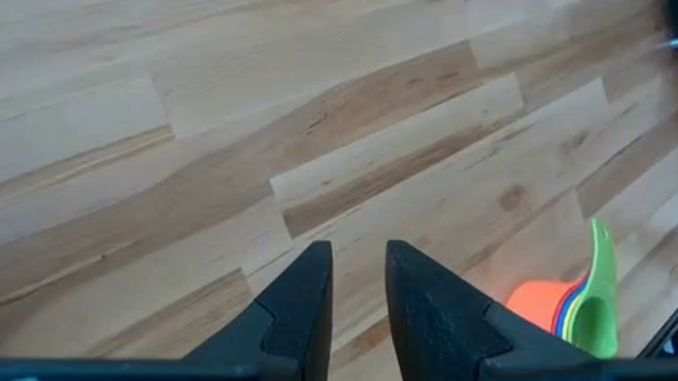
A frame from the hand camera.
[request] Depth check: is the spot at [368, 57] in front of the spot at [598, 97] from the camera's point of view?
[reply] yes
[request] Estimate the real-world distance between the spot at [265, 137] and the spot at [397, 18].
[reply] 15.6 cm
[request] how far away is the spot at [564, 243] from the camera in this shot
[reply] 49.3 cm
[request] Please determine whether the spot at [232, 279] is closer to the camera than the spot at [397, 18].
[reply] yes
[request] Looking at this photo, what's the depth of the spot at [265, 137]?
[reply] 31.7 cm
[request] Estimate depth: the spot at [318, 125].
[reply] 34.0 cm
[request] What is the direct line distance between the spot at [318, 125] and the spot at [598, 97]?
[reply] 36.8 cm
